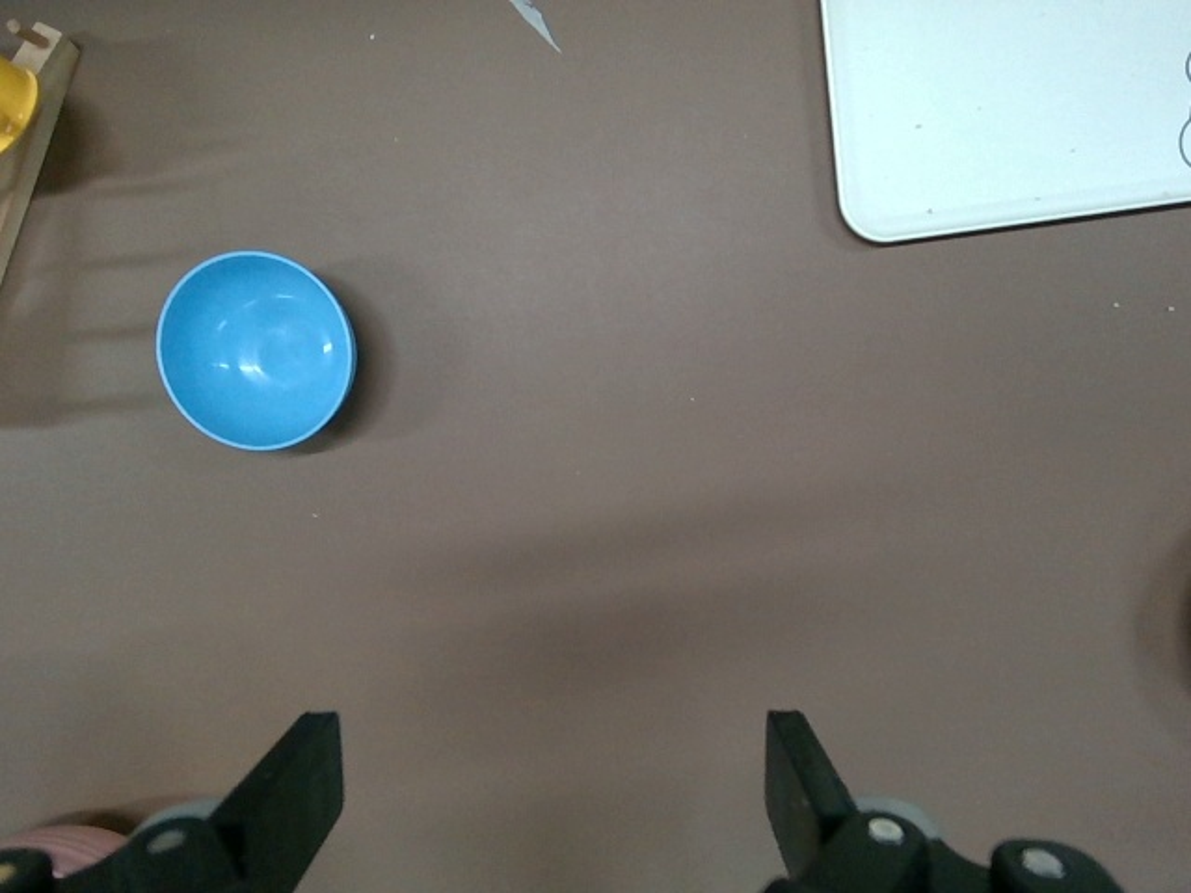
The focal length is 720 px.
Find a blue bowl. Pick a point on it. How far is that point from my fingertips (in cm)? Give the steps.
Where the fingertips would meet: at (556, 727), depth ≈ 16.4 cm
Blue bowl: at (254, 335), depth ≈ 52.2 cm
Ahead = object depth - fingertip depth = 52.2 - 16.4 = 35.8 cm
Right of the fingertips ≈ -24.2 cm
Down from the fingertips ≈ -14.9 cm
Distance = sqrt(ahead^2 + right^2 + down^2) = sqrt(35.8^2 + (-24.2)^2 + (-14.9)^2) = 45.7 cm
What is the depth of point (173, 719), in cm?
57.8
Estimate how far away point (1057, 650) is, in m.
0.56
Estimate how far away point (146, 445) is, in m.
0.55
